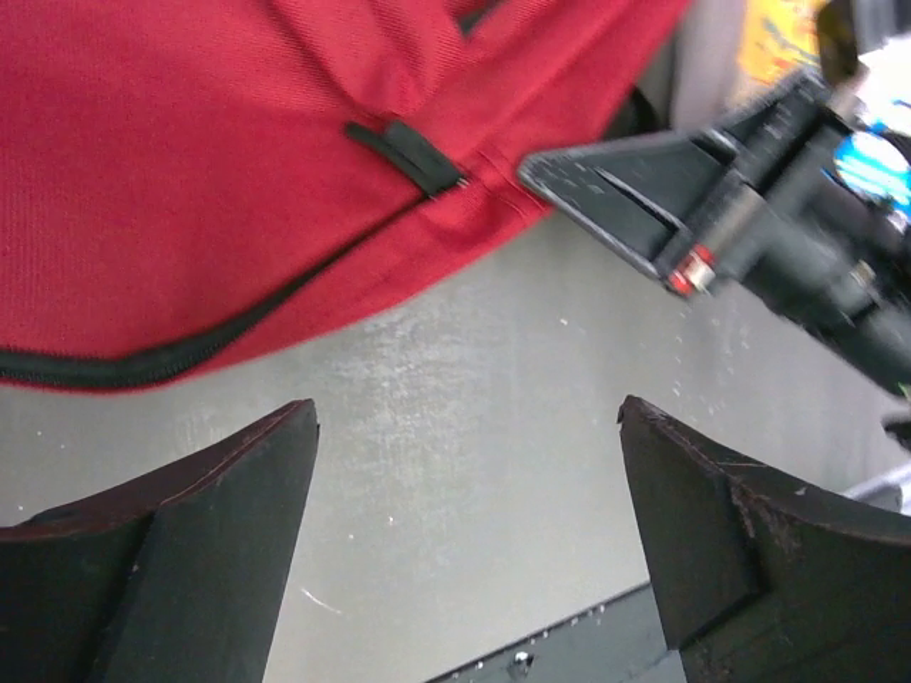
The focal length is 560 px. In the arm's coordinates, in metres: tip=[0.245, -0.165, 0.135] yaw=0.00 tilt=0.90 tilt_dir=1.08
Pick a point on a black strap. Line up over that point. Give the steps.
Black strap: pixel (403, 145)
Going straight down, the gripper lands at: (333, 360)
Gap right in the picture ~ 0.025 m
Gap up in the picture ~ 0.093 m
Picture right, in the arm's axes = (cos(yaw), sin(yaw)) = (cos(0.00), sin(0.00)) = (1.000, 0.000)
Picture up, in the arm's axes = (-sin(yaw), cos(yaw)) = (0.000, 1.000)
Move = gap right * picture right + gap up * picture up = 0.025 * (1.000, 0.000) + 0.093 * (0.000, 1.000) = (0.025, 0.093) m
New position = tip + move = (0.245, -0.165) + (0.025, 0.093) = (0.270, -0.072) m
Distance to move = sqrt(0.025**2 + 0.093**2) = 0.096 m
Lined up already (within 0.02 m)? 0.096 >= 0.02, so no
